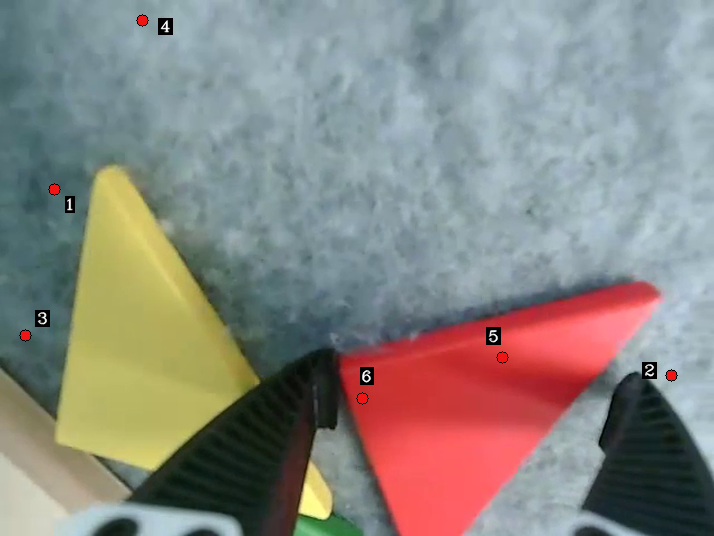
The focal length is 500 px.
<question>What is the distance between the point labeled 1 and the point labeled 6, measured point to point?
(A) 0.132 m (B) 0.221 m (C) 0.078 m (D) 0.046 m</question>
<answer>C</answer>
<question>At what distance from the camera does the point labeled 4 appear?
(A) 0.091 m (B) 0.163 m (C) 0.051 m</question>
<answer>A</answer>
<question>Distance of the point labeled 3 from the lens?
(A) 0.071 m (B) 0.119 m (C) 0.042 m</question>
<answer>B</answer>
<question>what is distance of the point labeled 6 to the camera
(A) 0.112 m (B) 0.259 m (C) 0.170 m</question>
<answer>A</answer>
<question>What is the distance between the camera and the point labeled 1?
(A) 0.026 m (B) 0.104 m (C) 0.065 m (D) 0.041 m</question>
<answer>B</answer>
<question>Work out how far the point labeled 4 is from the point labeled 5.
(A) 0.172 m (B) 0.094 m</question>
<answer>B</answer>
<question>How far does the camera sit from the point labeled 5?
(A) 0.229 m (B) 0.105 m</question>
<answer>B</answer>
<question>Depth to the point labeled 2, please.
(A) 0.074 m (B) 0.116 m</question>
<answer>B</answer>
